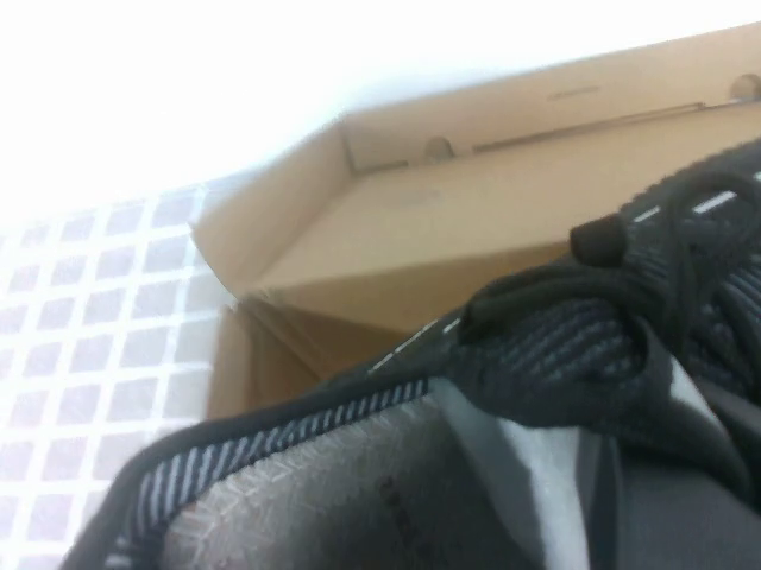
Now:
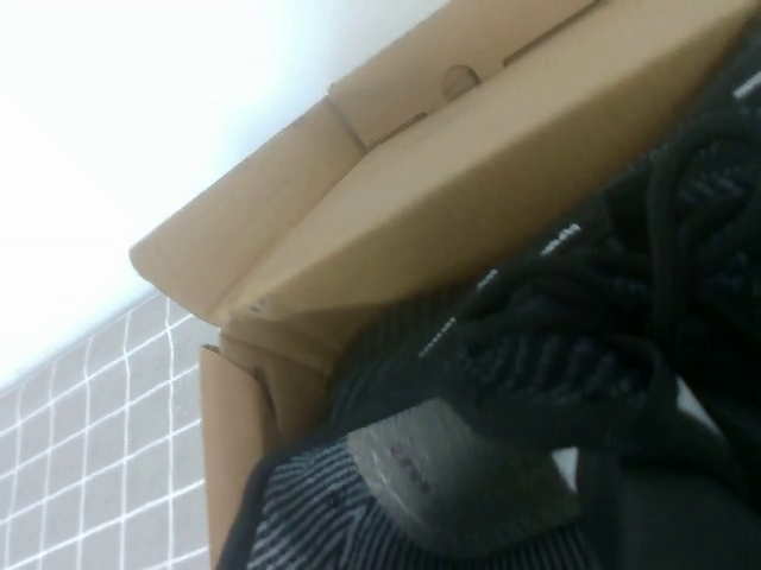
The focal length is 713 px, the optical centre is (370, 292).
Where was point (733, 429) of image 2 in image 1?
on the gripper
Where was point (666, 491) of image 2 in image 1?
on the gripper
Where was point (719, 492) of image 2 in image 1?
on the gripper
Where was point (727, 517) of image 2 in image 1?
on the gripper
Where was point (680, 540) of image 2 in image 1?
on the gripper
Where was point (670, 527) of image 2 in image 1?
on the gripper
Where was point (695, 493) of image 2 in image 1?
on the gripper
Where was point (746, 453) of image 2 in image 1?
on the gripper
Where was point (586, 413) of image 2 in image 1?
on the gripper
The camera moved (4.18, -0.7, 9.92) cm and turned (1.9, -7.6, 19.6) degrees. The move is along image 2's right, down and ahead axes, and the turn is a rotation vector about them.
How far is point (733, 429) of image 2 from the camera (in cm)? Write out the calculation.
Match in image 1: it moves with the camera, so can't triangulate
Depth by eye ≈ 9.6 cm
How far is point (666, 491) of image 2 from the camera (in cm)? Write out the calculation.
Match in image 1: it moves with the camera, so can't triangulate
Depth by eye ≈ 8.0 cm
